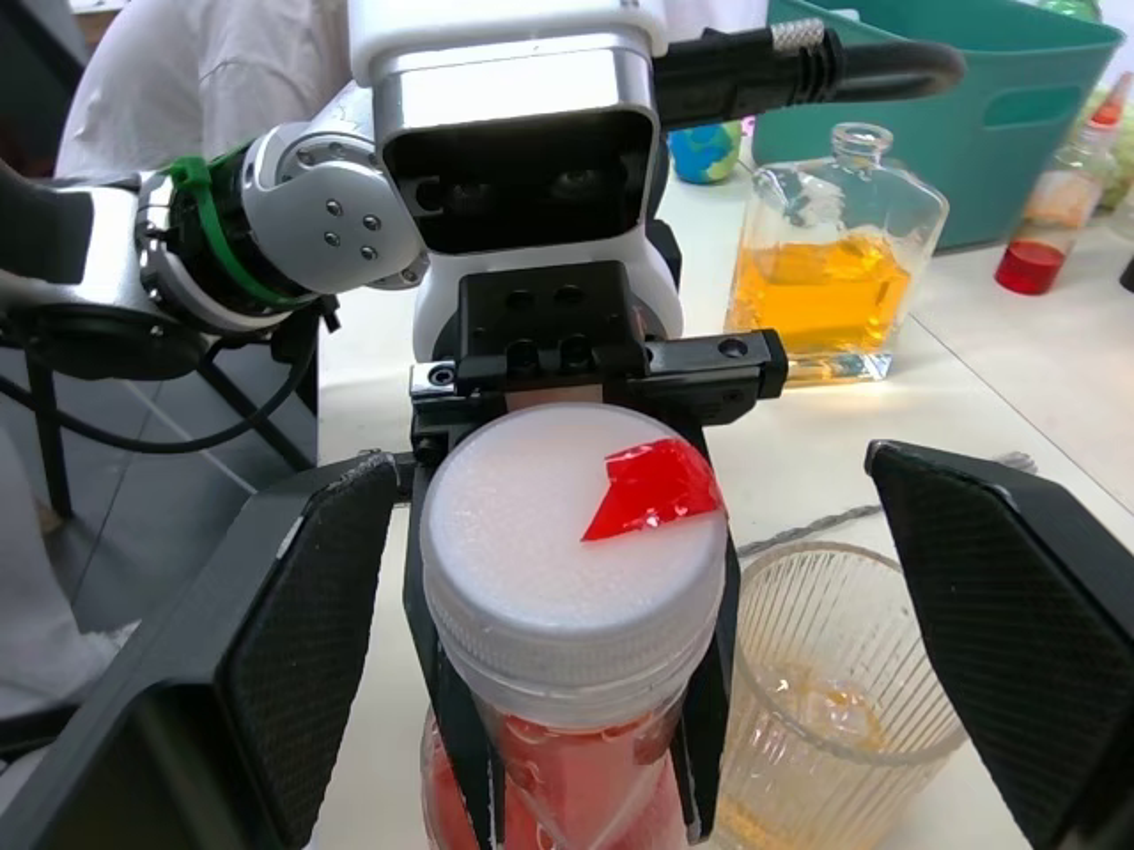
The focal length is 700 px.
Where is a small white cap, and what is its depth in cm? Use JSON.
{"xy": [569, 633], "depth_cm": 7.6}
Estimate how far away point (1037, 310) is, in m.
0.493
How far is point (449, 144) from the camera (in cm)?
9.5
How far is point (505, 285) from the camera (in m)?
0.136
